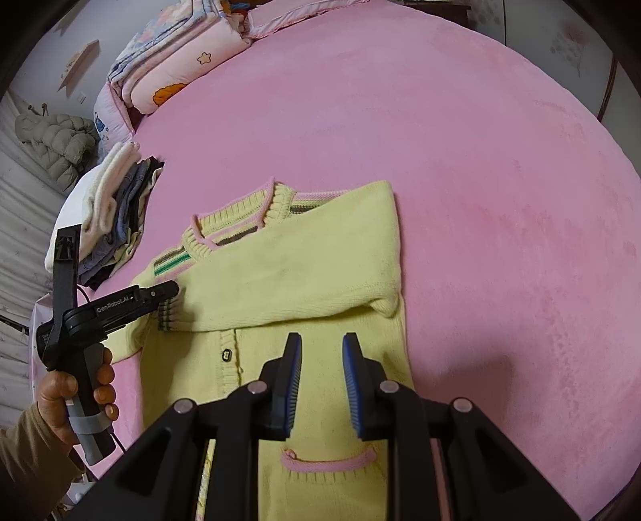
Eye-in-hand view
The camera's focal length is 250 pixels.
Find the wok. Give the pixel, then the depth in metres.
not visible
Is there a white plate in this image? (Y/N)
N
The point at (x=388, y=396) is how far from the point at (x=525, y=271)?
0.158 m
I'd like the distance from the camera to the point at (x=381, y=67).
0.298 m
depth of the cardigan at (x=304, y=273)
0.195 m
